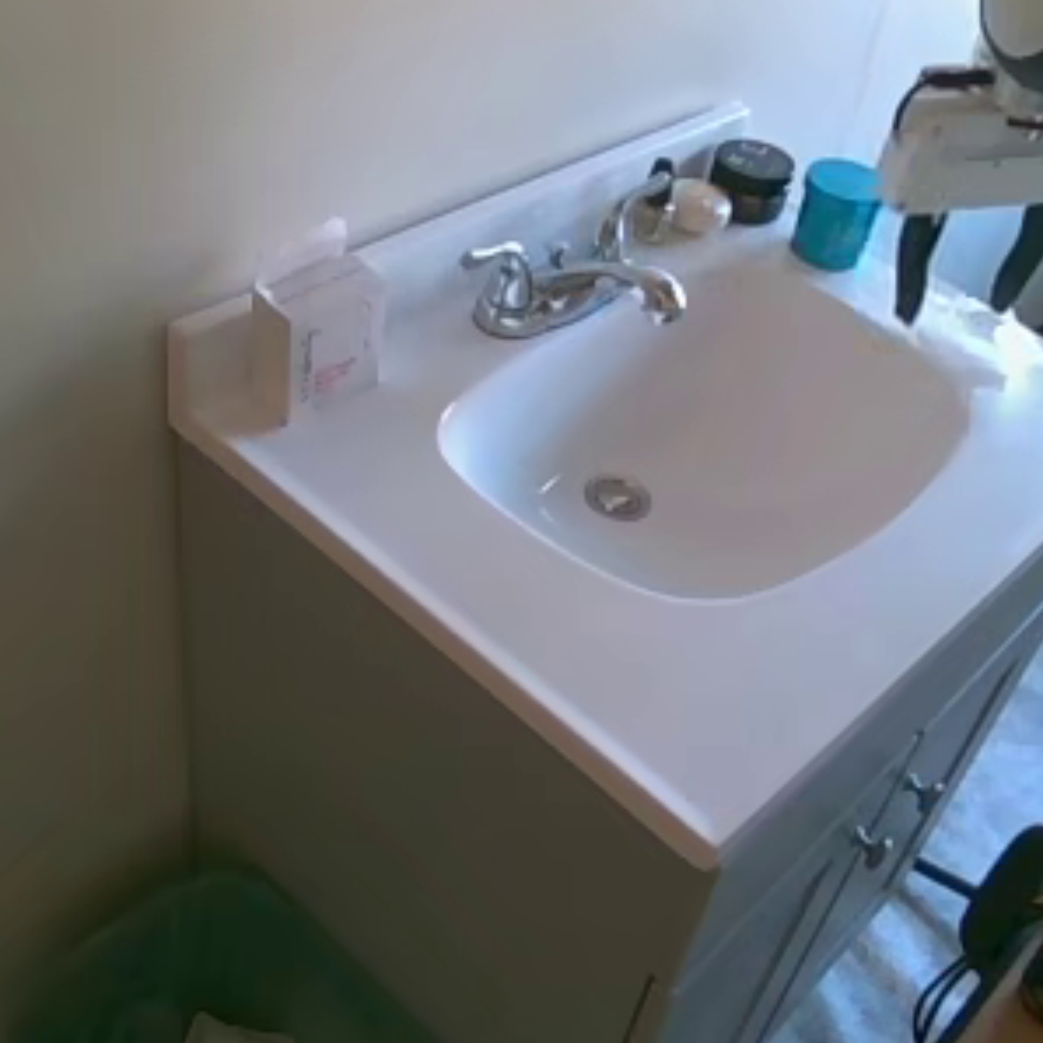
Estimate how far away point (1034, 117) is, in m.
0.91
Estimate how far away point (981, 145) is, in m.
0.93
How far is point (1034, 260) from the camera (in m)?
1.03
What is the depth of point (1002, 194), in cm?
96.3
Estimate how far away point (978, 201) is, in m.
0.96
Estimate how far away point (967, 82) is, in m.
0.91
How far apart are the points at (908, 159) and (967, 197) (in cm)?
6.6
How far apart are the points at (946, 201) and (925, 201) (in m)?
0.02
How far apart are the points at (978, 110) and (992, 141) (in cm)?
3.1
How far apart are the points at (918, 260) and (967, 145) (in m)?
0.09
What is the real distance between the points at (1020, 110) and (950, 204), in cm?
7.7
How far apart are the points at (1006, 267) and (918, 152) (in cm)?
17.3
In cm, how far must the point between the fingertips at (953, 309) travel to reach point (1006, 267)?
5.0
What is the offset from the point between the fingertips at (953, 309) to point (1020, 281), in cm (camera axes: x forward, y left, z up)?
-1.0, -4.7, 2.0
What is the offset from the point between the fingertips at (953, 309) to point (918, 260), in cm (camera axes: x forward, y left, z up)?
-5.9, 4.4, 2.6
